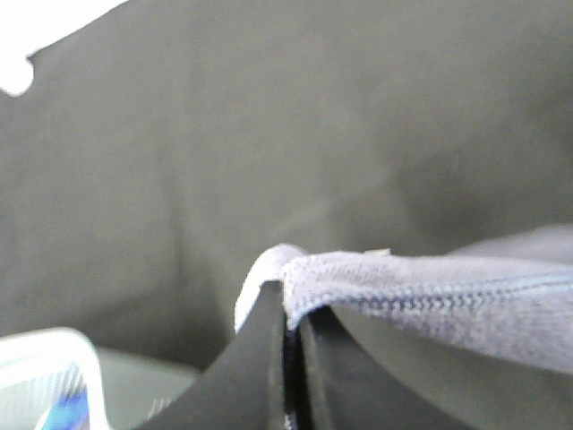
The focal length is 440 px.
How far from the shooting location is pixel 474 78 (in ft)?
1.710

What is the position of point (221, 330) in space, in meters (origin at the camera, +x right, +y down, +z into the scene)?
(-0.072, 0.153, 0.503)

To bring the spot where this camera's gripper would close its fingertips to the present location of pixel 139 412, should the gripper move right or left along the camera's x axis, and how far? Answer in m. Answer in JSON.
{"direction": "left", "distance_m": 0.113}

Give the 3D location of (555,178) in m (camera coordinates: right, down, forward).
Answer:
(0.269, -0.017, 0.444)

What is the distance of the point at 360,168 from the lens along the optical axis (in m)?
0.525

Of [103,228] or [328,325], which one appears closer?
[328,325]

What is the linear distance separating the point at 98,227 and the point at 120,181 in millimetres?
75

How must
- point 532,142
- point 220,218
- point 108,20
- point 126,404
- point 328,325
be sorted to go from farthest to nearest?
point 108,20, point 220,218, point 532,142, point 126,404, point 328,325

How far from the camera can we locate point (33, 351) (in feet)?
1.179

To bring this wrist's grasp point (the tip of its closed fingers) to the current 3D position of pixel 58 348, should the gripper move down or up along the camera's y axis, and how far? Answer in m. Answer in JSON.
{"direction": "down", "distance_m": 0.087}

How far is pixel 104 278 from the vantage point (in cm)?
59.5

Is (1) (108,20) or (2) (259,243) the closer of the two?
(2) (259,243)

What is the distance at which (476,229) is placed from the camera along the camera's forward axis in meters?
0.449

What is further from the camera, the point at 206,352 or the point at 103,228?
the point at 103,228

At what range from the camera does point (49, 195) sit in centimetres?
70.1

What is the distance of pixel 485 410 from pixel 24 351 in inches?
15.28

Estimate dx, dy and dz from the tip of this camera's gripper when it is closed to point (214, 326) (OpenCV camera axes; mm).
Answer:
(-81, 118, 387)

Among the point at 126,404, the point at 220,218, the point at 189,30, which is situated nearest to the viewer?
the point at 126,404

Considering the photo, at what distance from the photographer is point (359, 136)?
0.543 m

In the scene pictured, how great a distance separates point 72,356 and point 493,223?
39.7cm

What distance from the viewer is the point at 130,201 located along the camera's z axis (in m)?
0.635

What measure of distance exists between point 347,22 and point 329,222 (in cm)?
30.1

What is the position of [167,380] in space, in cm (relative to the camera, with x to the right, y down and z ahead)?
(-11.0, 17.4, 41.9)

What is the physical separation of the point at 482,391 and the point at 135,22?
30.93 inches

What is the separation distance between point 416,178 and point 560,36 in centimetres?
23.2

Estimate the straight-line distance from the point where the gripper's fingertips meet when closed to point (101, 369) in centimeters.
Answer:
26.3

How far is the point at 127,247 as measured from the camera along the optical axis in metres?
0.601
